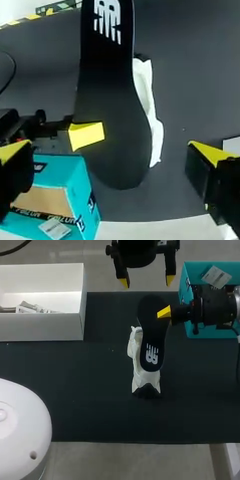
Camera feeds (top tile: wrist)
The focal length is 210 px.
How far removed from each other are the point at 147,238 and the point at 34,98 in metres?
1.79

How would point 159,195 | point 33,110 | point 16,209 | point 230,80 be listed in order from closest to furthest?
point 230,80 → point 33,110 → point 159,195 → point 16,209

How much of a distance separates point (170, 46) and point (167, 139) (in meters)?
0.24

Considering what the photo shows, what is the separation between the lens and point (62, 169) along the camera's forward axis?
1.836ft

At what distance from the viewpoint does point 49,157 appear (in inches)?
24.76

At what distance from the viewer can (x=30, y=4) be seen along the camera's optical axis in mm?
1185

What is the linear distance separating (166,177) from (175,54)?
14.05 inches

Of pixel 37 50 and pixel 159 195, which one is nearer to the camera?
pixel 37 50

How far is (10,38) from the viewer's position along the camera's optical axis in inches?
20.78

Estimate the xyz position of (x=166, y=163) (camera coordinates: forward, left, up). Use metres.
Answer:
(0.600, -0.133, -0.129)

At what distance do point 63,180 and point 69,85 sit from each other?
25.1 centimetres

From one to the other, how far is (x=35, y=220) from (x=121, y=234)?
1348mm

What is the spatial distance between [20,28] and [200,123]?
0.57 metres

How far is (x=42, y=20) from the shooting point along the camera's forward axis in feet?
1.63

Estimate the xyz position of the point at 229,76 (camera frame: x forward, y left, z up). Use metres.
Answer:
(0.490, -0.285, 0.098)

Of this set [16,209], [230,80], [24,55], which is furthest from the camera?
[16,209]

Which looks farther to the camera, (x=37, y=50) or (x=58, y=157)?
(x=58, y=157)

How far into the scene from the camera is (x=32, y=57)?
0.54 metres

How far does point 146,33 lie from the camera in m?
0.48

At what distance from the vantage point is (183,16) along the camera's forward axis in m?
0.45

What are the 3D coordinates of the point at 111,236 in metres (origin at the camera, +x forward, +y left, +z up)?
(1.842, 0.057, -1.151)

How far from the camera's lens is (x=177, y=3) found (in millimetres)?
441

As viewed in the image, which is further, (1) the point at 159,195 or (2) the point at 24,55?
(1) the point at 159,195
